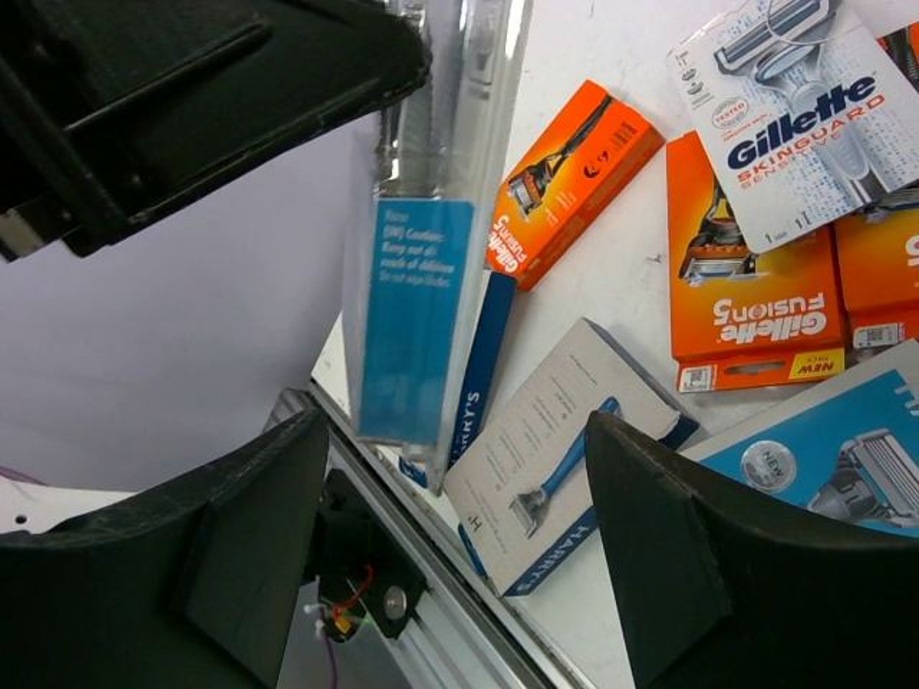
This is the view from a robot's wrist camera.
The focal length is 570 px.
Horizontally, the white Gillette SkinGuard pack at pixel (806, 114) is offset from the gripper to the right.
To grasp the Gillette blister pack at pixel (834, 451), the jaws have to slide right.
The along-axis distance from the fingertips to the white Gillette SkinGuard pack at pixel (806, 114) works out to 24.3 cm.
